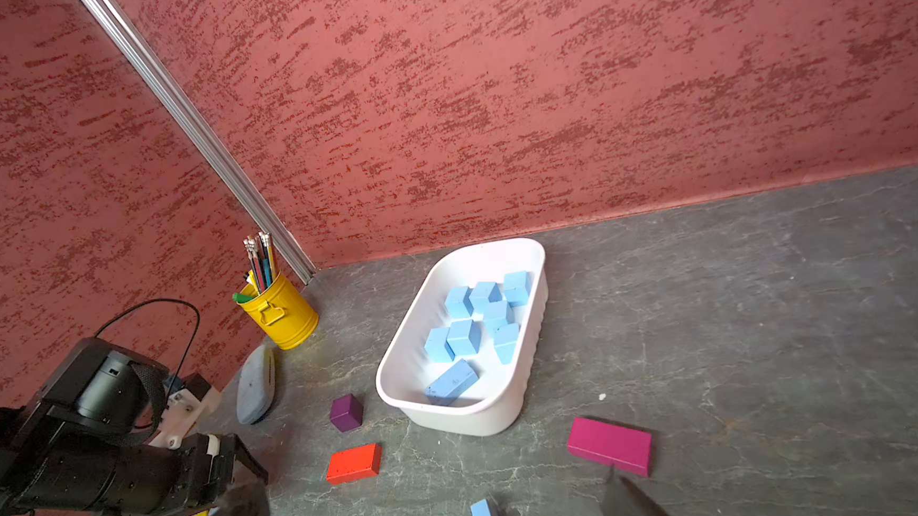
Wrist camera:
From the white tray located at x=482, y=412, the jaws are off to the left as seen in the photo.
Sliding the white tray located at x=482, y=412 over to the blue block located at x=485, y=515 would move it in the image in this vertical direction: down.
To line the blue block located at x=485, y=515 up with the gripper, the robot's other arm would have to move it in this image to the left.
Against the purple cube located at x=348, y=409, in depth from the camera, the blue block located at x=485, y=515 is closer.
Best lateral move for the gripper to line up with the purple cube located at x=348, y=409: left.
